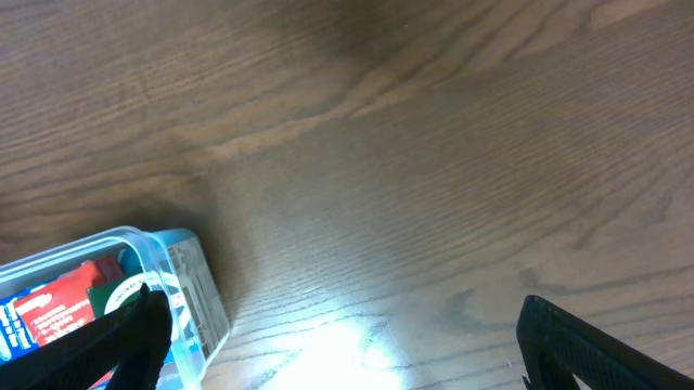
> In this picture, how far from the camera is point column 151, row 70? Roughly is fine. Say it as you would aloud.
three hundred twenty millimetres
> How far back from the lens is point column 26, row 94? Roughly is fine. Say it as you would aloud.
three hundred twenty-five millimetres
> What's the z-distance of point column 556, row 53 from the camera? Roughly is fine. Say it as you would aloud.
three hundred six millimetres
